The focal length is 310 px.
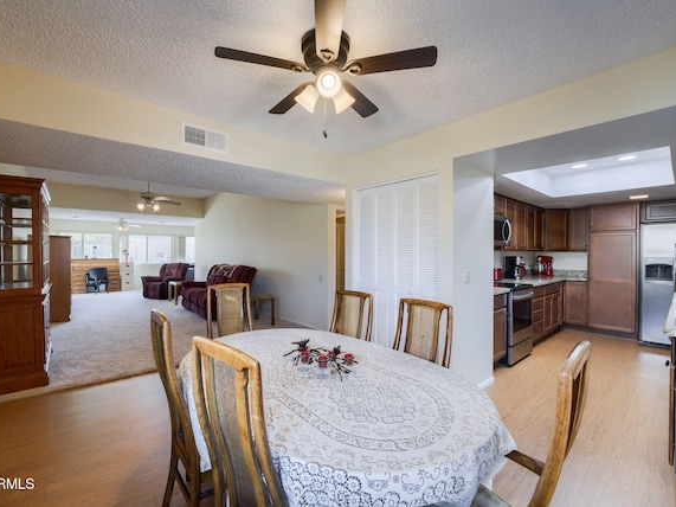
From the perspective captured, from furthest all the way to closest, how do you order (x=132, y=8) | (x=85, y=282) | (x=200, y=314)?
1. (x=85, y=282)
2. (x=200, y=314)
3. (x=132, y=8)

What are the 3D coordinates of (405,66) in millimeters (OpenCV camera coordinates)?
(308, -859, 1445)

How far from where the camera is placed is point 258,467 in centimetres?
92

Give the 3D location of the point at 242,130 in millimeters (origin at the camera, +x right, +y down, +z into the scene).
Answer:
(-862, -1095, 2753)

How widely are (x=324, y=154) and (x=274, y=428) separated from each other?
9.45 feet

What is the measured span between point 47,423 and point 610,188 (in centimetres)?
645

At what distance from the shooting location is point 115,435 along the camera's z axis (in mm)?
2221

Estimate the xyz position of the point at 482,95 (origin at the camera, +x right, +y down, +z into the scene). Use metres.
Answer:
(1.00, -1.10, 2.20)

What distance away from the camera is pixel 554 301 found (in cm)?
497

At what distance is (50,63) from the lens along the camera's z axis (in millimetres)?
1808

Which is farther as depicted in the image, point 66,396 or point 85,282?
point 85,282

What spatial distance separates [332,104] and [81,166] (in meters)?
2.33

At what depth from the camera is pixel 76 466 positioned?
1889 mm

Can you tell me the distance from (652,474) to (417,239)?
2125mm

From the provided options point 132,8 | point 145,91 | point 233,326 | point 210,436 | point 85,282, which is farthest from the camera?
point 85,282

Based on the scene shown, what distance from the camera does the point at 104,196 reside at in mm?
6865

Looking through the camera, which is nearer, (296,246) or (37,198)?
(37,198)

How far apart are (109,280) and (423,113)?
1087 cm

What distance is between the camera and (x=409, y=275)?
9.94ft

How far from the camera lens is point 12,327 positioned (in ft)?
9.14

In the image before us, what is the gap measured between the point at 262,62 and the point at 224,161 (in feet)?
4.56

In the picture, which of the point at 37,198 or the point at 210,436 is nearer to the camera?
the point at 210,436

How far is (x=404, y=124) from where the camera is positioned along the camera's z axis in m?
2.69
